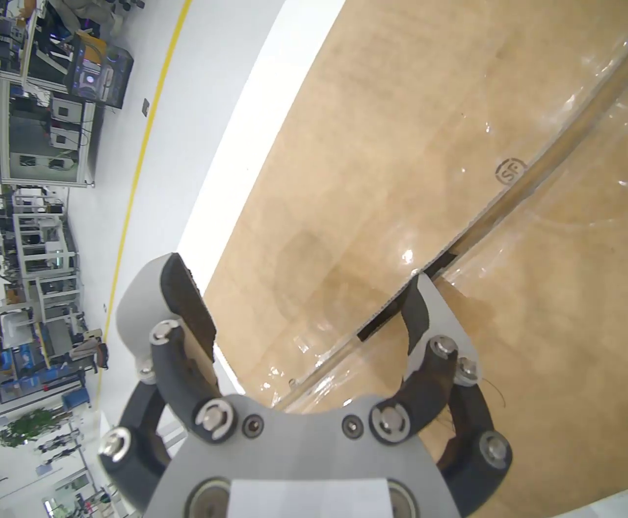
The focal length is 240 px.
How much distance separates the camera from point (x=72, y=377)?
399.4 cm
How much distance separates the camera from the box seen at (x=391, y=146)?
11.2 cm
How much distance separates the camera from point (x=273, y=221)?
16.0 cm
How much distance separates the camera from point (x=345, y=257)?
13.4 cm
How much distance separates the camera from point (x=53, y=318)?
353.6 cm
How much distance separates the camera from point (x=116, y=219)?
236.3 cm
